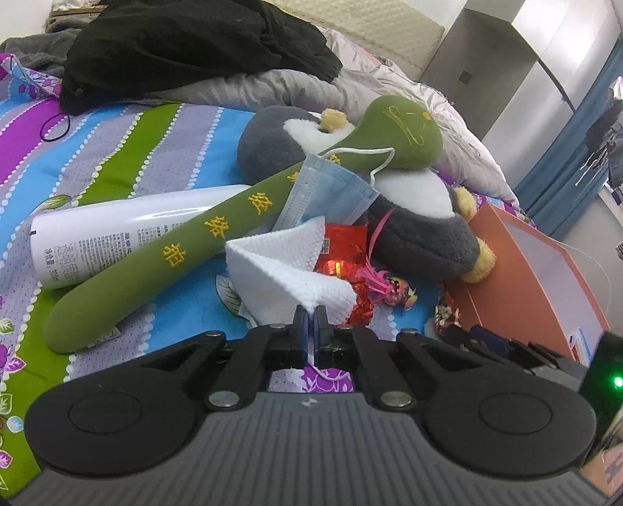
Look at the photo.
The actual distance between the striped bed at (117, 164) and pixel (284, 112) is close to 19.3 cm.
The 3D distance between pixel (379, 320) and pixel (257, 177) comes to 19.0 cm.
Measured from the camera, pixel (284, 112) is 29.5 cm away.
The striped bed at (117, 164) has a depth from the camera of 25.5 cm.
